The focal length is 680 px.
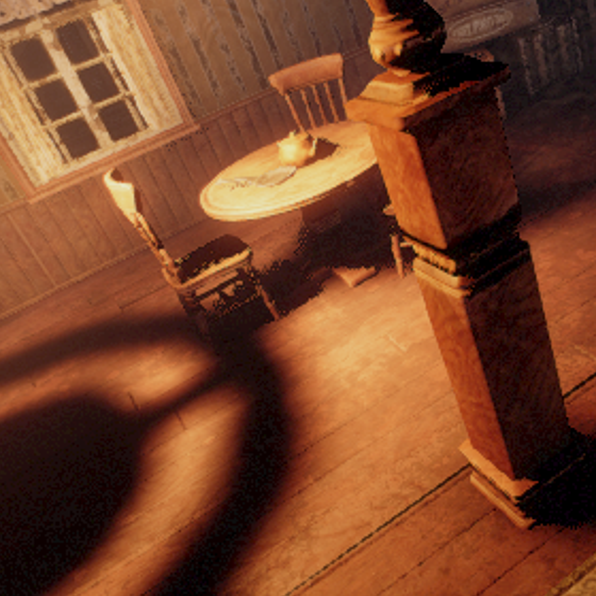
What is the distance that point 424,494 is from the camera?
9.19 ft

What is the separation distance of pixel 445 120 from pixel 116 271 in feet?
16.9

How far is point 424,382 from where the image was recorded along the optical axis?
11.4ft

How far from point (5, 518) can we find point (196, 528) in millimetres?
1277

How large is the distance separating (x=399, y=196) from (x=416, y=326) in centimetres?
194

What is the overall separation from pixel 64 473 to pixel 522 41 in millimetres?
5275

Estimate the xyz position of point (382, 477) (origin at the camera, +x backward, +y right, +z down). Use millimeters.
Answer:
(-2985, 388, 804)

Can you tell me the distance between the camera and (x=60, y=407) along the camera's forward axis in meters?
4.72

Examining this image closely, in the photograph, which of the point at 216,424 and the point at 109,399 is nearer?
the point at 216,424

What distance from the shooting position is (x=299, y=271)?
490 cm

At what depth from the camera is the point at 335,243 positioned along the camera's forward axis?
4779 millimetres

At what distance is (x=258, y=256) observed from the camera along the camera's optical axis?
18.6ft

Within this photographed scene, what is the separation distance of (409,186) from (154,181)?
499 cm

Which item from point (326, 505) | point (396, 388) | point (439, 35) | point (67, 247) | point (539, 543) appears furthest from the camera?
point (67, 247)

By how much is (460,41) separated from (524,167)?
1803mm

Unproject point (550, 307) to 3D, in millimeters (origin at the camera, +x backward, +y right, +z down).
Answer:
(-3580, 1399, 54)

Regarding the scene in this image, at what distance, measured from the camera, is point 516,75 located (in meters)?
6.51

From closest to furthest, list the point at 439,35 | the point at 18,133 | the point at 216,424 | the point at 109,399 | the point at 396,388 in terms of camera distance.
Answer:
the point at 439,35 < the point at 396,388 < the point at 216,424 < the point at 109,399 < the point at 18,133

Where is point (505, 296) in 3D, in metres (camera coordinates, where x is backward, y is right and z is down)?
(-2.11, 0.67, 0.00)

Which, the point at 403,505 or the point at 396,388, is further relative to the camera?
the point at 396,388

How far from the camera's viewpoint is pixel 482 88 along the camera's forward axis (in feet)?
5.88

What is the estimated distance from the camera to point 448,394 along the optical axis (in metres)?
3.31

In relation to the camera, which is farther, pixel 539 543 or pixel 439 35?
pixel 539 543
